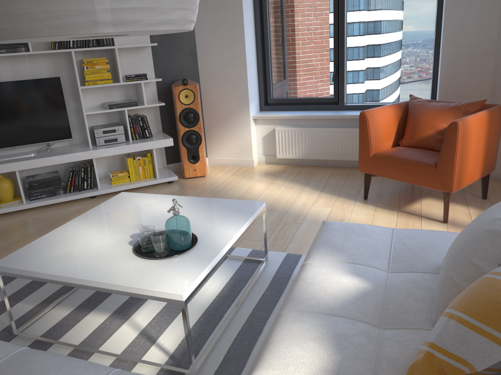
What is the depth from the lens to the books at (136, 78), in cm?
448.1
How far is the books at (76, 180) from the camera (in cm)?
443.8
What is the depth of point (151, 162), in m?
4.74
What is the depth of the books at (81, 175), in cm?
446.8
